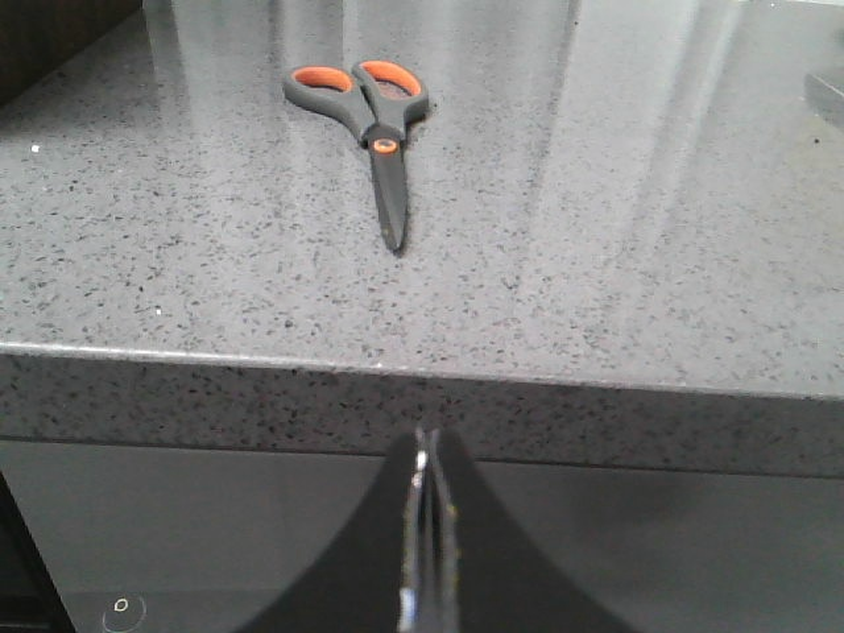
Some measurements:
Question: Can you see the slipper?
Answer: no

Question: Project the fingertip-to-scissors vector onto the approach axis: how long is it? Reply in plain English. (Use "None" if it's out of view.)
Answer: 10.0 inches forward.

